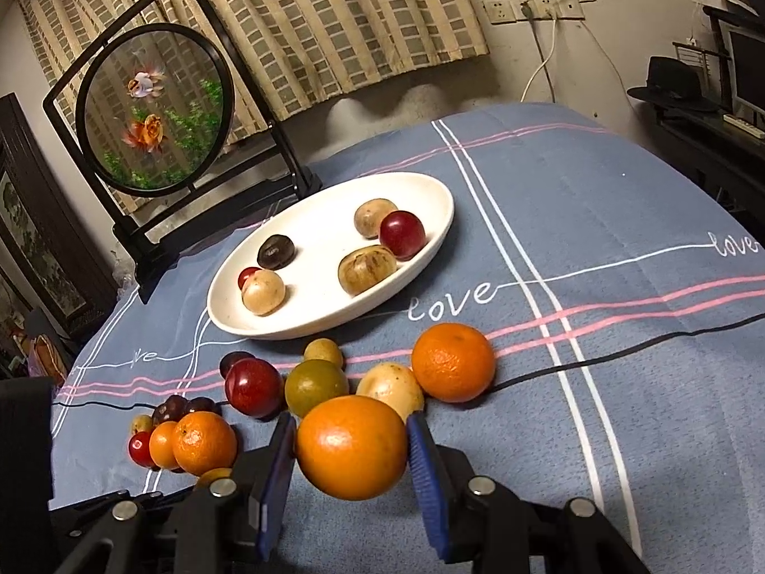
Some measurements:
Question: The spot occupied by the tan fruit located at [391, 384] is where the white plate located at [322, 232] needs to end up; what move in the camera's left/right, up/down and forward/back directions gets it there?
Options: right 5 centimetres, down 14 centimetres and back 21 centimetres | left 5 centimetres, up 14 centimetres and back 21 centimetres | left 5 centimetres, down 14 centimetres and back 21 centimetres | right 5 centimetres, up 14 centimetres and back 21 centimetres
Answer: right 5 centimetres, down 14 centimetres and back 21 centimetres

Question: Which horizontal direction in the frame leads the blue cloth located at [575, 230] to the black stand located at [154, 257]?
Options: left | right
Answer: left

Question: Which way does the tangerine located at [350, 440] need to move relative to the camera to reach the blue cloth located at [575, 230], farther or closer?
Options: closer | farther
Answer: farther

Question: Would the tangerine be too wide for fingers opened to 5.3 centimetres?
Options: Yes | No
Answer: No

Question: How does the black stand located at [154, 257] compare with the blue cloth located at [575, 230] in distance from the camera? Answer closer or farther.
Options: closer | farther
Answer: farther

